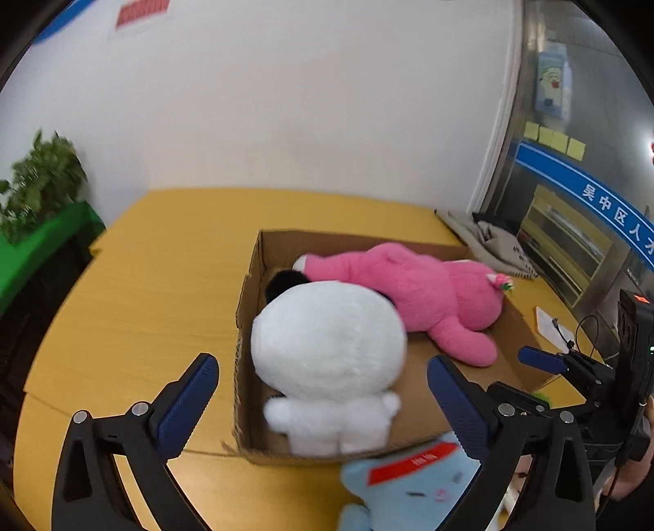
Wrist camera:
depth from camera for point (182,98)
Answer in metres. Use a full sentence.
Relative to the camera, point (182,98) sits at a depth of 0.534 m.
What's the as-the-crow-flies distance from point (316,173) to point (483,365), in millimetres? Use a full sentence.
Taking depth into account, point (316,173) and point (483,365) are 701 mm apart.
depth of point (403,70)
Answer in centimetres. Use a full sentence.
Point (403,70) appears at a camera distance of 53.7 cm.
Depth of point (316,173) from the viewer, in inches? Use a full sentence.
Point (316,173) has a depth from the camera of 29.7 in.
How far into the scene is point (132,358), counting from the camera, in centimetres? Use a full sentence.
Point (132,358) sits 25.7 cm from the camera.
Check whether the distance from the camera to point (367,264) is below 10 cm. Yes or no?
No.
